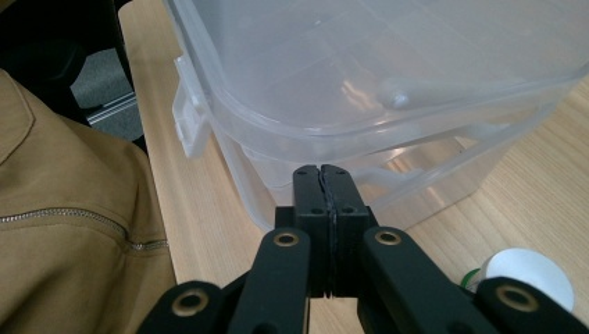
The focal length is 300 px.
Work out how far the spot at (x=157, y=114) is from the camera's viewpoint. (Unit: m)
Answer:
Estimated at 0.368 m.
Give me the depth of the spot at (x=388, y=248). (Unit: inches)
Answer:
The depth is 2.6 in.
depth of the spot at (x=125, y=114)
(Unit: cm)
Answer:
Roughly 125.2 cm from the viewpoint.
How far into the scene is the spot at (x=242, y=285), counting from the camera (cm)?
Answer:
Roughly 6.5 cm.
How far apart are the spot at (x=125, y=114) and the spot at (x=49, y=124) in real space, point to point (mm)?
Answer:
Somewhere around 1072 mm.
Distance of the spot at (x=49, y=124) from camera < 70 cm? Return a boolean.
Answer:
True
